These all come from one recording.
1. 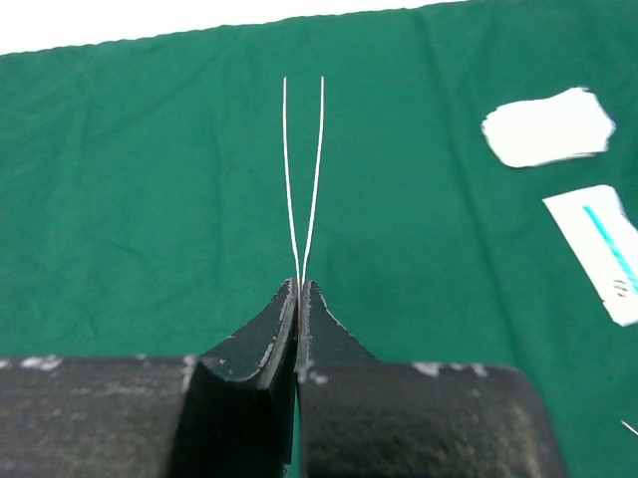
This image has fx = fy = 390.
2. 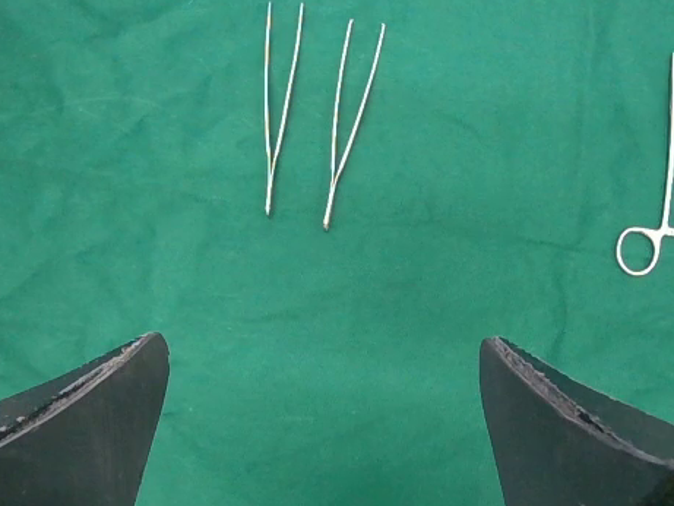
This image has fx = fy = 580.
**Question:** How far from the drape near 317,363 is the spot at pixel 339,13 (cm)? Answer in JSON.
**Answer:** {"value_cm": 21.8}

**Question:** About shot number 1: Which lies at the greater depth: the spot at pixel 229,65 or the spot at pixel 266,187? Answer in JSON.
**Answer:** {"value": "spot at pixel 229,65"}

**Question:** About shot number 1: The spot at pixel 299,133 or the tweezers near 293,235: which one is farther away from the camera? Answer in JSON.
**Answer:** {"value": "spot at pixel 299,133"}

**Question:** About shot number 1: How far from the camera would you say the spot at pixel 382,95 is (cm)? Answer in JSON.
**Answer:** {"value_cm": 32.9}

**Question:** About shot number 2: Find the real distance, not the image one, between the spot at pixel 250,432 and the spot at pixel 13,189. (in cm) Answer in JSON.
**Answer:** {"value_cm": 21.1}

